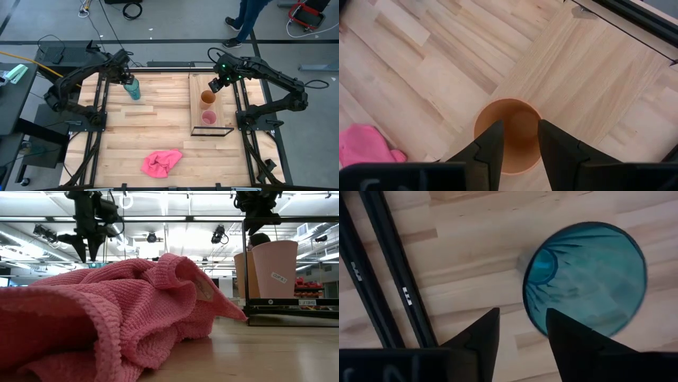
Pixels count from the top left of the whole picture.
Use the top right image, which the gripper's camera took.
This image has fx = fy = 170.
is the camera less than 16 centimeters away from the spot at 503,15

No.

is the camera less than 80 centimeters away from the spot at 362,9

Yes.

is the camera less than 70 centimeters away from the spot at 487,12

Yes.

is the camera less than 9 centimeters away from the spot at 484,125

No.

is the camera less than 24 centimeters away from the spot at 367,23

No.

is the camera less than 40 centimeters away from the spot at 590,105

Yes.

